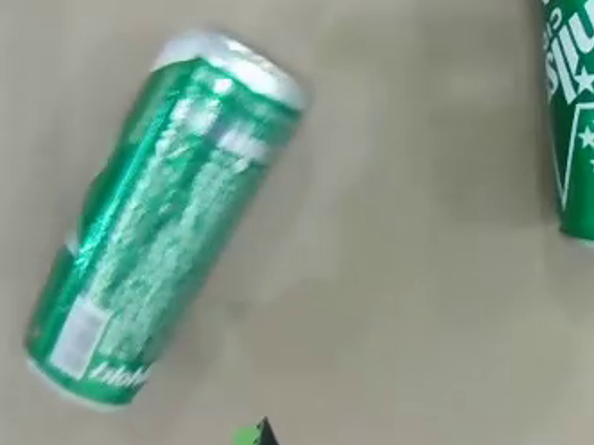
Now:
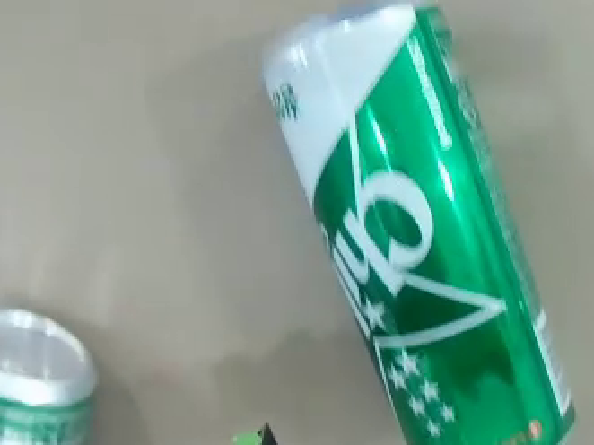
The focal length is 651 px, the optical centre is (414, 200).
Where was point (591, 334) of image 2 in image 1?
out of view
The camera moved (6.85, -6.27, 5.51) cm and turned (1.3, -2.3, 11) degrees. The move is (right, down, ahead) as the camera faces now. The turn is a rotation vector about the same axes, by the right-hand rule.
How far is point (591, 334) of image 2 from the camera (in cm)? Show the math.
In image 1: out of view, so can't triangulate
Estimated depth ≈ 22.7 cm
